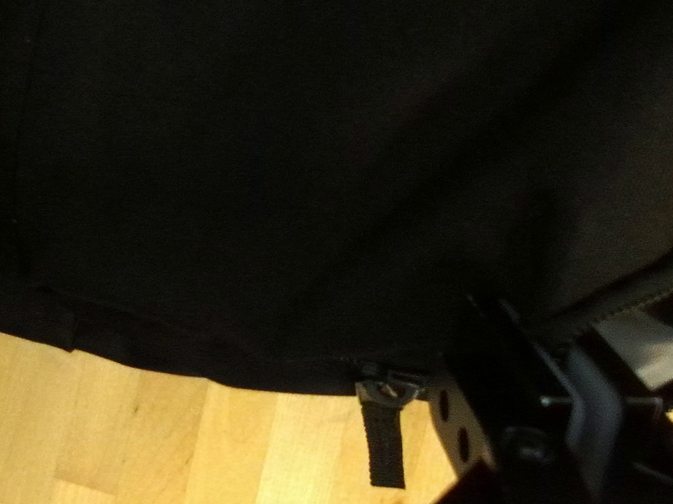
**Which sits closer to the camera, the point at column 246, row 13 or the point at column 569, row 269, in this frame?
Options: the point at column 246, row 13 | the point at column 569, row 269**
the point at column 569, row 269

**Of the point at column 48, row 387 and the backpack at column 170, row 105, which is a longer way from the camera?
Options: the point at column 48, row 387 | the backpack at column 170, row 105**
the point at column 48, row 387

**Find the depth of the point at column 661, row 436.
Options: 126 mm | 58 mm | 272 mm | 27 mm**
126 mm

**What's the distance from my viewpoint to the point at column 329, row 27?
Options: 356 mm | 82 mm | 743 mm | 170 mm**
170 mm

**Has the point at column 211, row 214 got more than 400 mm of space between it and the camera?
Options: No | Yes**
No

